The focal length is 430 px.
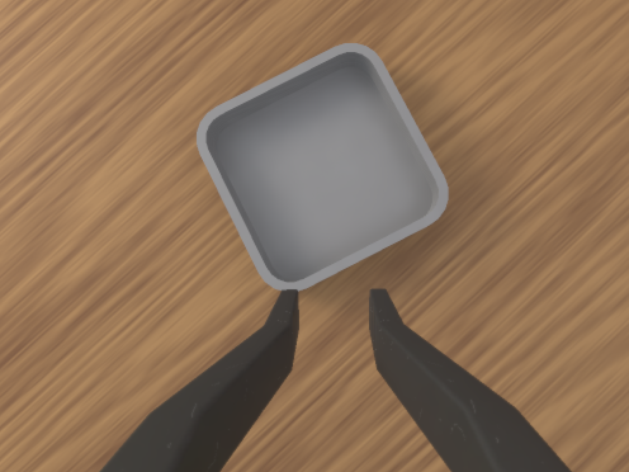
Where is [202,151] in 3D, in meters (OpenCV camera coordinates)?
(-0.064, -0.049, 0.252)

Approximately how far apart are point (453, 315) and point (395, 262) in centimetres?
4.8

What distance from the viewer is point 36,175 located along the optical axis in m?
0.285

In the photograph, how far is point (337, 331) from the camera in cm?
26.2

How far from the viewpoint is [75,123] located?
0.932 ft

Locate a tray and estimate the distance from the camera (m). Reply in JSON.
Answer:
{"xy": [321, 166], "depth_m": 0.265}

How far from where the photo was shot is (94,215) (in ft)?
0.918

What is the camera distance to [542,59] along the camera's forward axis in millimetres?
258

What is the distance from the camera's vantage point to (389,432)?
256 millimetres

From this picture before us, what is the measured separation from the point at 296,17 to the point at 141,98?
0.113m

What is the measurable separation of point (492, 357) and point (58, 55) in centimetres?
33.6

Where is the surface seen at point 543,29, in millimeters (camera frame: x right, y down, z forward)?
(146, -131, 259)

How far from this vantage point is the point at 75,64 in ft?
0.940

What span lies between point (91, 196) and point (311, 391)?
0.184 meters

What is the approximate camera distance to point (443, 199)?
23.8 centimetres
